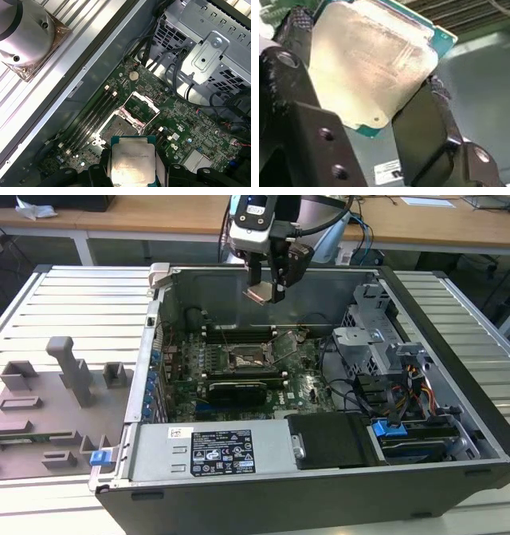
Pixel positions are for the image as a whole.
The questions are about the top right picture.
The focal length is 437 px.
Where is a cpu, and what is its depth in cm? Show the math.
Location: (374, 60)
Endpoints: (311, 29), (417, 89)
Apparent size = sqrt((417 - 311)^2 + (89 - 29)^2) = 122 px
Real size ≈ 4.2 cm
Depth = focal length * real size / apparent size = 437 * 4.2 / 122 = 15.0 cm
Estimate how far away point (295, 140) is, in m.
0.083
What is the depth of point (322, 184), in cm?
7.3
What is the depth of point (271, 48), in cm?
11.7
